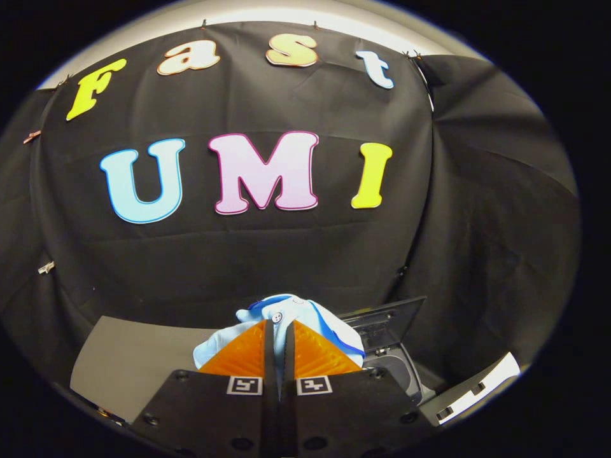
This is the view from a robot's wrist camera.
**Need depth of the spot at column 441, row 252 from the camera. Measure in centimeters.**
Approximately 83.1 centimeters

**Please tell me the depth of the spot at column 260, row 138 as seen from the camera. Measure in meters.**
Approximately 0.580 meters

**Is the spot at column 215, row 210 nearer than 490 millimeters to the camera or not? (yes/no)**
No

